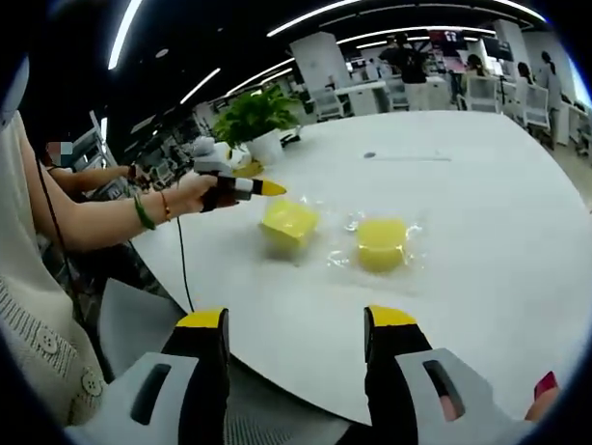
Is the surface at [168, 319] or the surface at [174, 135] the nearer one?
the surface at [168, 319]
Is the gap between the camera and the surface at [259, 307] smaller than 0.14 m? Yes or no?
no
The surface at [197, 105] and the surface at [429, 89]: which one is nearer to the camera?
the surface at [429, 89]
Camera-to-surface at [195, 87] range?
approx. 3.98 m
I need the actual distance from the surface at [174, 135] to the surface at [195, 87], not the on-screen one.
approx. 1.43 m
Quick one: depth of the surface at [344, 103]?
approx. 2.81 m
